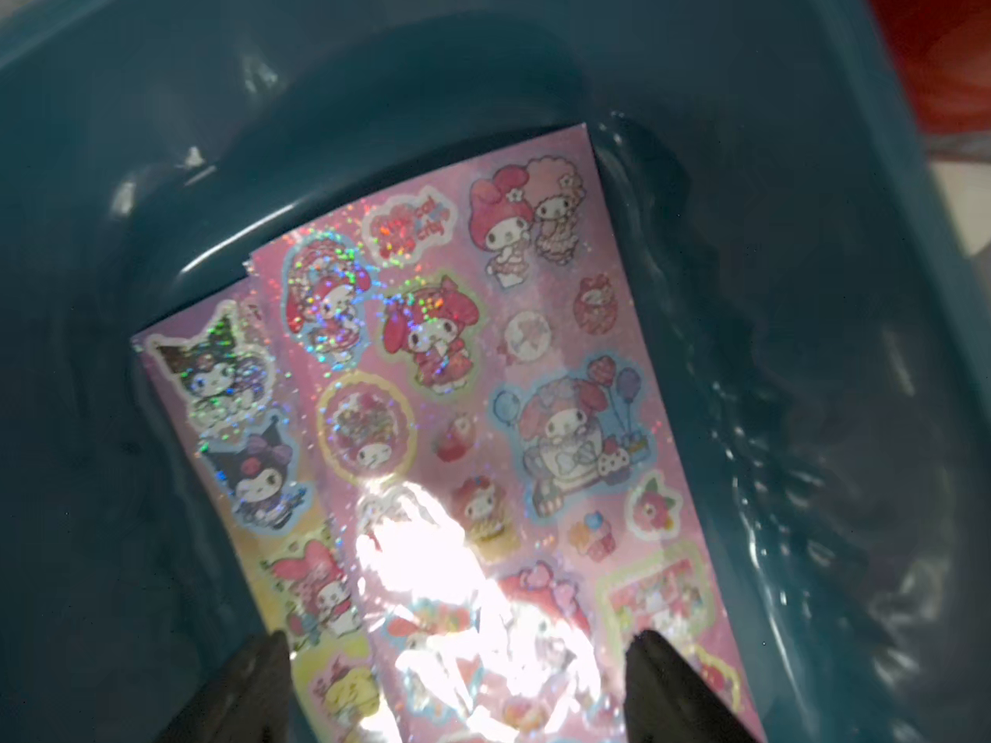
the pink sticker sheet @ [446, 301] forward offset from fingertips along the approach axis = 5.5 centimeters
the dark teal storage box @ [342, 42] distance from fingertips = 10.6 centimeters
horizontal and vertical fingertip correction for the pink sticker sheet @ [446, 301] = left: 0.3 centimeters, up: 4.4 centimeters
